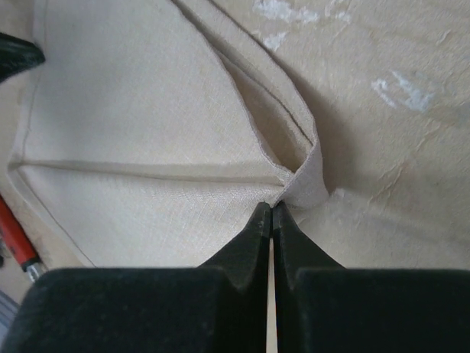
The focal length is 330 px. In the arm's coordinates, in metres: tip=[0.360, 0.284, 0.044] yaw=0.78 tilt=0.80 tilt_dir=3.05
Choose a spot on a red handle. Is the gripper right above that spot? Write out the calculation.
Red handle: at (8, 228)
Where the gripper would land: (304, 189)
Gap right in the image ≈ -0.390 m
Gap up in the image ≈ -0.125 m
Image right, in the arm's axes = (cos(yaw), sin(yaw)) = (cos(0.78), sin(0.78)) = (0.711, 0.703)
Image up, in the arm's axes = (-sin(yaw), cos(yaw)) = (-0.703, 0.711)
Move = gap right × image right + gap up × image up = -0.390 × (0.711, 0.703) + (-0.125) × (-0.703, 0.711) = (-0.189, -0.363) m
New position = tip + move = (0.360, 0.284) + (-0.189, -0.363) = (0.171, -0.079) m
Distance to move = √((-0.189)² + (-0.363)²) = 0.409 m
Lined up (within 0.02 m)? 0.409 ≥ 0.02, so no
